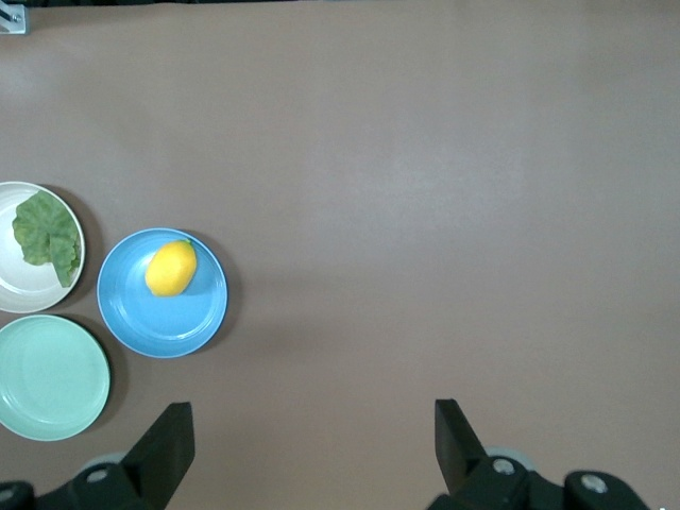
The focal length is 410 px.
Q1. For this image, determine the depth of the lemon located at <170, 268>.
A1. 57.8cm from the camera.

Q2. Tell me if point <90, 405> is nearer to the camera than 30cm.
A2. No

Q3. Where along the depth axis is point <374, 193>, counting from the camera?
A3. Depth: 63.0cm.

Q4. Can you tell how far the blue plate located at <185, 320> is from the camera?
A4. 63.7cm from the camera.

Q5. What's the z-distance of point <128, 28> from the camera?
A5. It's 62.3cm away.

